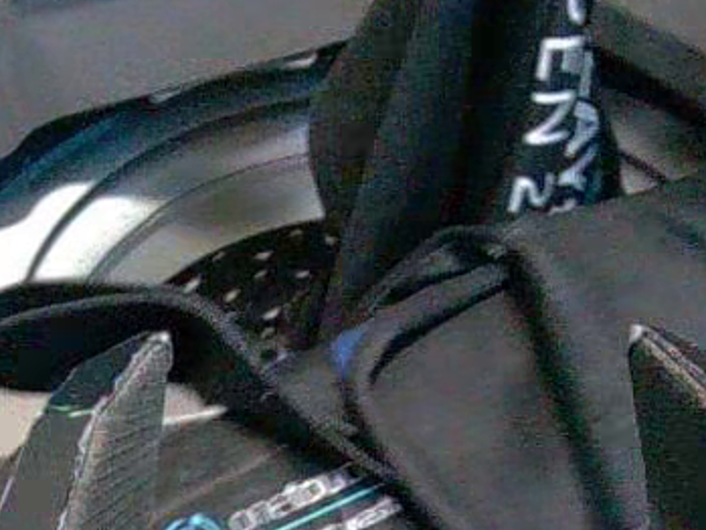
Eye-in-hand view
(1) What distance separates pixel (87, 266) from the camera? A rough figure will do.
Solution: 464 mm
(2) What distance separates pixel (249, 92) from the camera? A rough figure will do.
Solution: 501 mm
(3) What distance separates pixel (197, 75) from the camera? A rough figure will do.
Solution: 443 mm
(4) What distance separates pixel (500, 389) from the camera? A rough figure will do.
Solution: 185 mm
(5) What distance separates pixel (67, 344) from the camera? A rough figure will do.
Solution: 186 mm
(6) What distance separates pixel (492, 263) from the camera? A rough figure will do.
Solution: 204 mm
